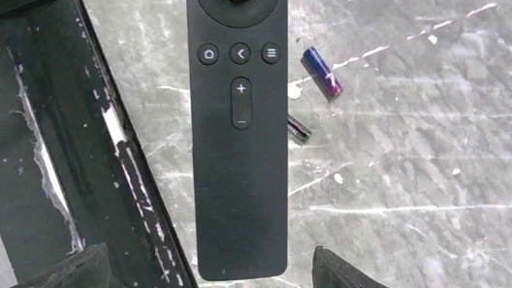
Operator: What's the forward offset of the purple battery from the fingertips along the tool axis? I need it in meters. Number only.
Robot: 0.22
Operator: In a straight line, how far is the remote control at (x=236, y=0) from the fingertips? I need it in meters. Number only.
Robot: 0.09
Operator: Which direction and how far sideways to align the fingertips with the purple battery? I need it in meters.
Robot: 0.07 to the right
